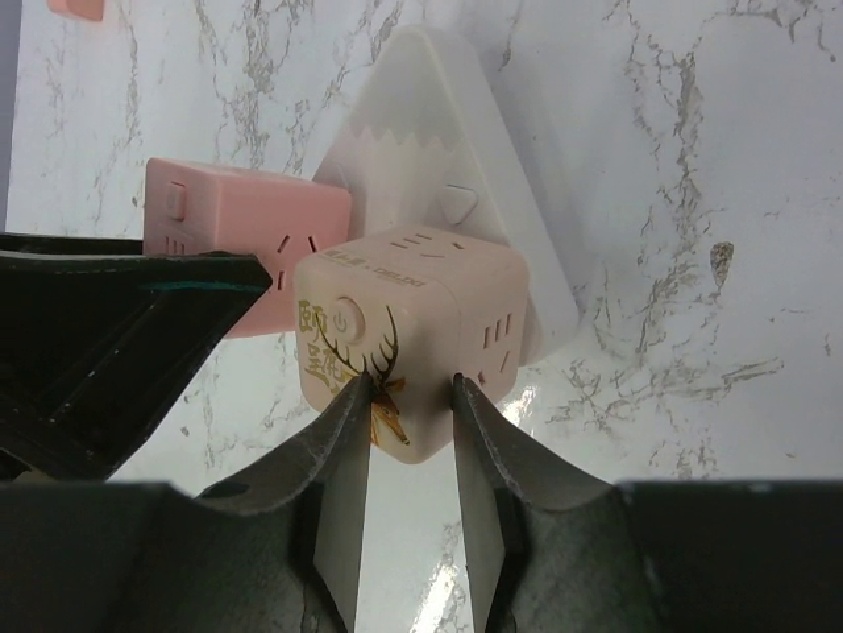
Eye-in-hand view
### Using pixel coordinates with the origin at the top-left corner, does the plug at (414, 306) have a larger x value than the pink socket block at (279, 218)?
yes

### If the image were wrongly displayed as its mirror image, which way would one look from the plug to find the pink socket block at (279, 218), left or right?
right

